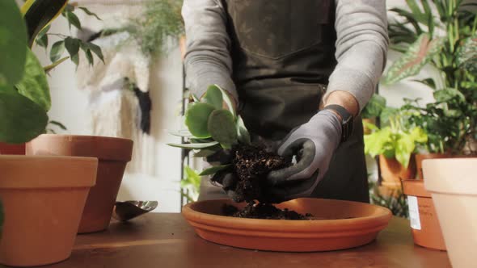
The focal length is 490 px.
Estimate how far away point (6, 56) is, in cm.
39.7
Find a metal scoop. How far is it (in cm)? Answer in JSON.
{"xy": [132, 209], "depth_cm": 82.3}
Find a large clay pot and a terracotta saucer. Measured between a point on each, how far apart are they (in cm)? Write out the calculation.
Large clay pot: at (106, 170), depth ≈ 73.8 cm
Terracotta saucer: at (292, 232), depth ≈ 62.4 cm
Offset across the image ≈ 27.8 cm
Depth offset = 73.8 − 62.4 = 11.4 cm
Straight-line distance = √(offset across the image² + depth offset²) = √(27.8² + 11.4²) = 30.0 cm
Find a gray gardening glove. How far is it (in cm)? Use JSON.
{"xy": [307, 156], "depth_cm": 75.7}
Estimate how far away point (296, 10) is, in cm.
120.2
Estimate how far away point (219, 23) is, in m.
1.245
